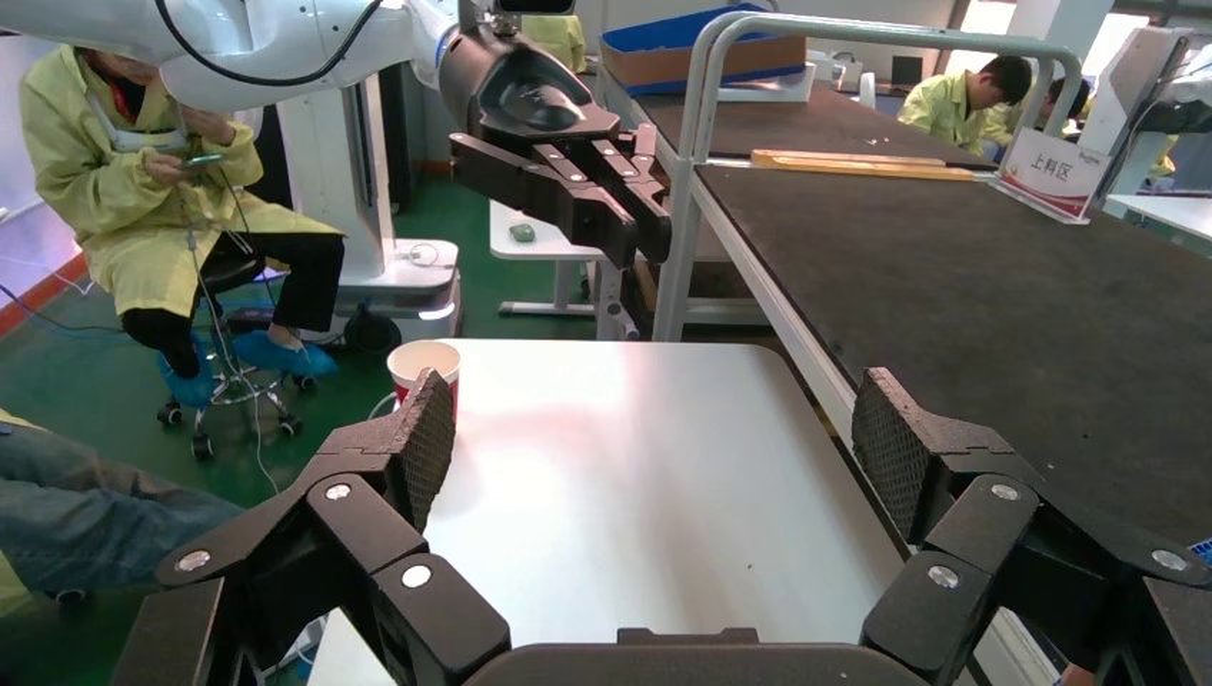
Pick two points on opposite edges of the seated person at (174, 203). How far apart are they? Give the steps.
Actual size ≈ 53.4 cm
Opposite edges: (92, 274), (255, 135)
Apparent size = sqrt((255 - 92)^2 + (274 - 135)^2) = 214 px
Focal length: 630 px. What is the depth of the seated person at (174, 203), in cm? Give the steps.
Distance from the camera = focal length * actual size / apparent size = 630 * 53.4 / 214 = 157.2 cm
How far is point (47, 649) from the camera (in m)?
1.373
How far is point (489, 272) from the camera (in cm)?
294.8
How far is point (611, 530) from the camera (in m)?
0.690
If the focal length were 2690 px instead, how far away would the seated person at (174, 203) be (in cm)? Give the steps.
Distance from the camera = focal length * actual size / apparent size = 2690 * 53.4 / 214 = 671.2 cm
